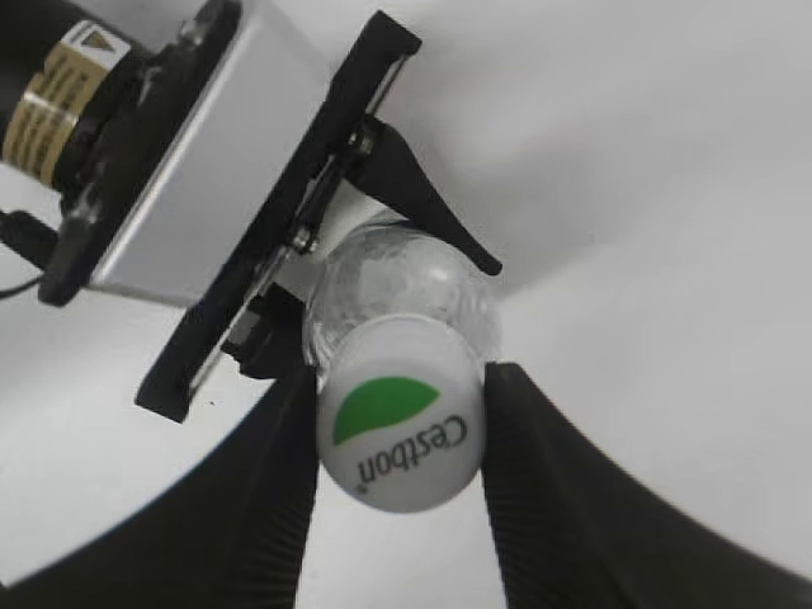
The camera sees the white cap at a depth of 11 cm.
The real-world width of the white cap is close to 3 cm.
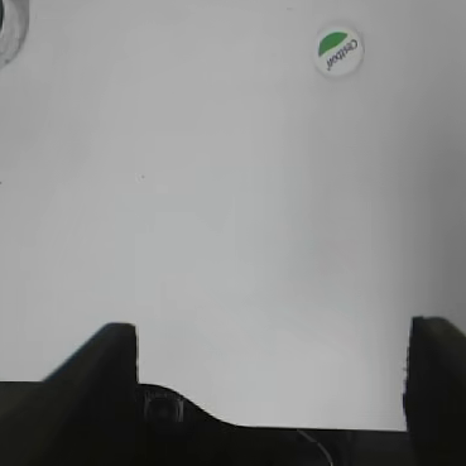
The camera sees the white cap at a depth of 39 cm.
